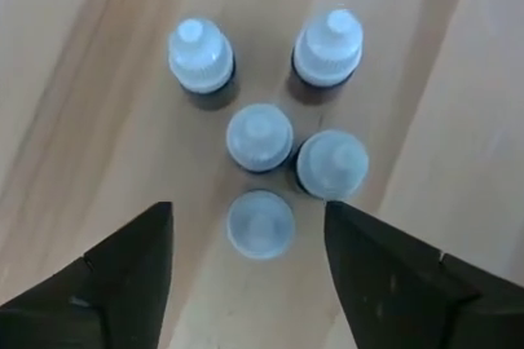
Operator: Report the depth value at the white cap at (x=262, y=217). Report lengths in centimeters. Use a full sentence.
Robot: Measured from the camera, the white cap at (x=262, y=217) is 10.3 centimeters away.
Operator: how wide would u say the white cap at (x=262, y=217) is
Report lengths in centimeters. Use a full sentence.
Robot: The breadth of the white cap at (x=262, y=217) is about 1.7 centimeters.
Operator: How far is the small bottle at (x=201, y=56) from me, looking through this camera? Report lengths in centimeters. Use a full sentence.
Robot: The distance between the lens and the small bottle at (x=201, y=56) is 10.6 centimeters.
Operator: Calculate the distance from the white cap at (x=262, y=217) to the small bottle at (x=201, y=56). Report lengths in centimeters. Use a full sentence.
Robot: The distance separating the white cap at (x=262, y=217) and the small bottle at (x=201, y=56) is roughly 4.3 centimeters.
